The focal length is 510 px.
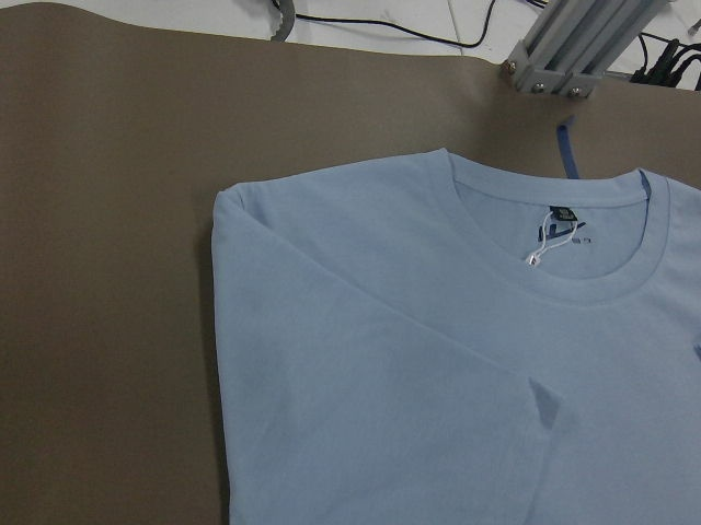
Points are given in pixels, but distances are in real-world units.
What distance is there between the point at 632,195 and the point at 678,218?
3.8 cm

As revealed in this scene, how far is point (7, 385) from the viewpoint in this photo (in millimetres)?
233

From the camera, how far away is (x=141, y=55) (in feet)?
1.077

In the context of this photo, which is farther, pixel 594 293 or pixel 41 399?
pixel 594 293

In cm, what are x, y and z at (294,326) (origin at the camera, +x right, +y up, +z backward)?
(-3.1, -3.3, -27.5)

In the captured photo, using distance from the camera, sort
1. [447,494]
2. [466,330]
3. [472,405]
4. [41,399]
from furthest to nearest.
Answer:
[466,330]
[472,405]
[447,494]
[41,399]

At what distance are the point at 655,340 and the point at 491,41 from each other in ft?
1.309

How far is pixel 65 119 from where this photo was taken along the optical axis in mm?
297

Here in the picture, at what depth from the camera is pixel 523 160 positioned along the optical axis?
0.367 meters

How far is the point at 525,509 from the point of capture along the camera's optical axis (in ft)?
0.856

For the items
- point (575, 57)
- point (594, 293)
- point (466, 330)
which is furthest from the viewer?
point (575, 57)

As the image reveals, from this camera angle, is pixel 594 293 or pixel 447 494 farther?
pixel 594 293

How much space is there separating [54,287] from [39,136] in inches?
3.72

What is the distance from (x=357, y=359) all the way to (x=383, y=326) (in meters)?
0.025

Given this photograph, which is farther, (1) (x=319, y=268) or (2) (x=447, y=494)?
(1) (x=319, y=268)

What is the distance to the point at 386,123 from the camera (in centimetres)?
35.2

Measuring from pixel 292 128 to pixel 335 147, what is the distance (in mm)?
30

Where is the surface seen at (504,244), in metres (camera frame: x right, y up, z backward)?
(0.100, 0.014, -0.332)

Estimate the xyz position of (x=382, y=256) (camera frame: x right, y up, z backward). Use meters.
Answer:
(0.019, 0.005, -0.307)

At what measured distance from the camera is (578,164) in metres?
0.378

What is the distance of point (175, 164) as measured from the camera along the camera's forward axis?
30.2 centimetres

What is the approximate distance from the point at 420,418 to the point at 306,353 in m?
0.069

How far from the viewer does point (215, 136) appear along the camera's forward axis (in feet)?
1.038
